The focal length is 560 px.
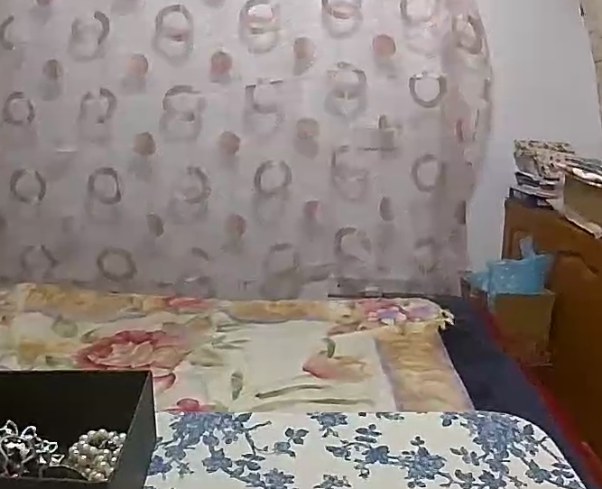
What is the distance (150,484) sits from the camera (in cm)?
31.7

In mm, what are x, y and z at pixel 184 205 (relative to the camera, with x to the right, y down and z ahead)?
(-444, -157, 2143)

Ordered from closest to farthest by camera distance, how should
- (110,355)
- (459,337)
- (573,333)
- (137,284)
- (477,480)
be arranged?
(477,480), (110,355), (459,337), (573,333), (137,284)

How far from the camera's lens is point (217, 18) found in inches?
79.53

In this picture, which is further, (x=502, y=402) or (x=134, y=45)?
(x=134, y=45)

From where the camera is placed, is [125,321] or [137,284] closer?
[125,321]

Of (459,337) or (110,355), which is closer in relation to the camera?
(110,355)

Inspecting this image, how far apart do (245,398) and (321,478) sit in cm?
69.4

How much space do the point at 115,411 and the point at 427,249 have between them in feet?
6.528

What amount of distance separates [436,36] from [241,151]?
3.019ft

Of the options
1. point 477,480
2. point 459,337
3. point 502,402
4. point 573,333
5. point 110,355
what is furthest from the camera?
point 573,333

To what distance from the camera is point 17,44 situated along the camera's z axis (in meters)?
1.937

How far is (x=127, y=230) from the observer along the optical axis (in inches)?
84.13

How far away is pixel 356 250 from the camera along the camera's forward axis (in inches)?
87.91

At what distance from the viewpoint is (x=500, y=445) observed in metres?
0.384

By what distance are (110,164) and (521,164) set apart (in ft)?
5.444

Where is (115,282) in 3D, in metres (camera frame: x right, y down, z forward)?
(-0.749, 0.146, 2.169)

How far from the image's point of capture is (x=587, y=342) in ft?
5.256

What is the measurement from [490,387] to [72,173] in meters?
1.710

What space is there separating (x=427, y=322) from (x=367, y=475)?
1061 millimetres

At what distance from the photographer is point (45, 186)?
2.064 m

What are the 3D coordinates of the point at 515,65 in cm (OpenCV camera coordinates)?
(92.6, -78.1, 214.2)

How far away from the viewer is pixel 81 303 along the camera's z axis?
1.425 metres
